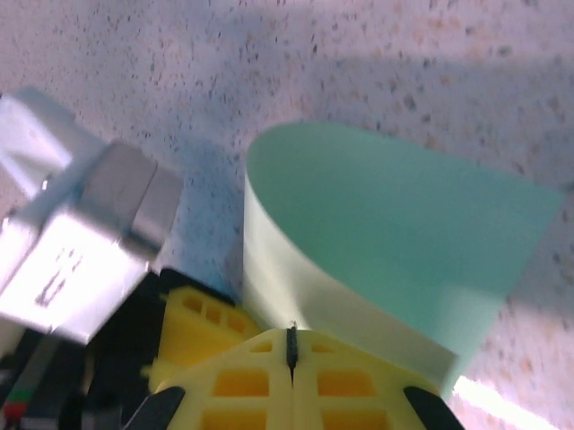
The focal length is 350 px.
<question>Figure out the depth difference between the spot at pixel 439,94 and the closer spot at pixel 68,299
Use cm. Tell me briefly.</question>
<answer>Estimated 2.4 centimetres.</answer>
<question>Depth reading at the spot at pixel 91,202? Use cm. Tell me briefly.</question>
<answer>Depth: 7.9 centimetres.</answer>
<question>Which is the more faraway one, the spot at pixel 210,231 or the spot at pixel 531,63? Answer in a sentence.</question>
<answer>The spot at pixel 210,231 is deeper.</answer>
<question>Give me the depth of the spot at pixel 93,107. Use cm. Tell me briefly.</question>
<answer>Depth: 25.1 centimetres.</answer>
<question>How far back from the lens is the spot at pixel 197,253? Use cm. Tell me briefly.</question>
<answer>About 19.6 centimetres from the camera.</answer>
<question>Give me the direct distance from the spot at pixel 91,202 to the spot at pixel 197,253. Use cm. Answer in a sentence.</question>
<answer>That's roughly 11.9 centimetres.</answer>
